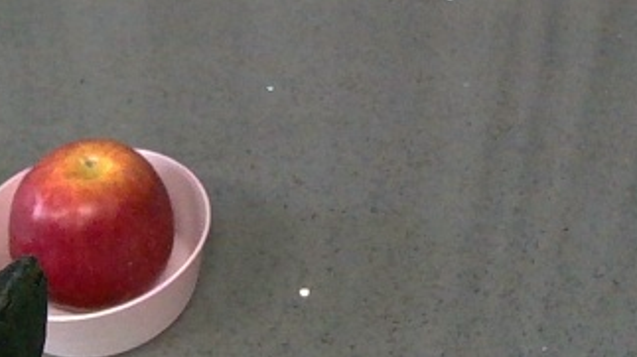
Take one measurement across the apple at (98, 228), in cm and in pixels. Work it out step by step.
Real size ≈ 8.0 cm
Edges: (36, 163), (152, 285)
Apparent size = √((152 - 36)² + (285 - 163)²) = 168 px
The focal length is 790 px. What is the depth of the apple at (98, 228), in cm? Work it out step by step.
Depth = focal length · real size / apparent size = 790 · 8.0 / 168 = 37.6 cm
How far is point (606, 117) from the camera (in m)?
0.541
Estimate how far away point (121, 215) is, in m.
0.355
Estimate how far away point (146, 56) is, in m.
0.612
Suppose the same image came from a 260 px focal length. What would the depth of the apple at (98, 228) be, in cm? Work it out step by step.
Depth = focal length · real size / apparent size = 260 · 8.0 / 168 = 12.4 cm
